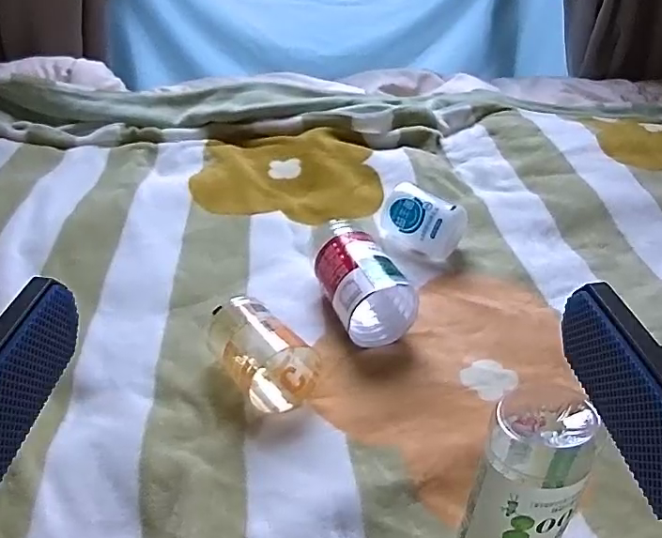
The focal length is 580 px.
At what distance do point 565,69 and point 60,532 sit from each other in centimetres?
141.8

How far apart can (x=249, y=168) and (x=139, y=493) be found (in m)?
0.511

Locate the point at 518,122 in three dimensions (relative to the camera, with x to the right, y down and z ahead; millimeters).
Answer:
(289, -217, 844)

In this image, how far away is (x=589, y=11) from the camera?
118.0 centimetres

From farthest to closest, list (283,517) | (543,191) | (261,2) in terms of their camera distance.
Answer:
(261,2), (543,191), (283,517)

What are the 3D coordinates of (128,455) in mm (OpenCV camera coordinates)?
(-141, 138, 385)

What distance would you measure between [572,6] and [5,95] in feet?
4.017

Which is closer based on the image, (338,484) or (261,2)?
(338,484)

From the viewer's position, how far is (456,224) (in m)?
0.606

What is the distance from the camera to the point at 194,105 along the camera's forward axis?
0.891 metres

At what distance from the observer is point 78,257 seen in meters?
0.582

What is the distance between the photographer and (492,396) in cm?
45.2

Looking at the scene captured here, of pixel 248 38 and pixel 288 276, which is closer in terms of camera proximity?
pixel 288 276

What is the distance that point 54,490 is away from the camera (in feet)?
1.148

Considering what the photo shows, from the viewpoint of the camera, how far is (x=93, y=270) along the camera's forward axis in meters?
0.572

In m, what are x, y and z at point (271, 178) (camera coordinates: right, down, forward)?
(-0.079, -0.118, 0.760)

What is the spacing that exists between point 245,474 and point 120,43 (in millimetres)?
1059

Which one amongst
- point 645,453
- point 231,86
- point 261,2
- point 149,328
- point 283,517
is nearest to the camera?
point 645,453

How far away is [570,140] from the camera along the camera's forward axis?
784 mm

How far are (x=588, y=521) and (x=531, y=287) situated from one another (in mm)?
283

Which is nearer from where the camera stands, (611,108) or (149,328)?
(149,328)

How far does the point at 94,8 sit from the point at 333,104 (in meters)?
0.535

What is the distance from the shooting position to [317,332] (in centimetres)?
52.7
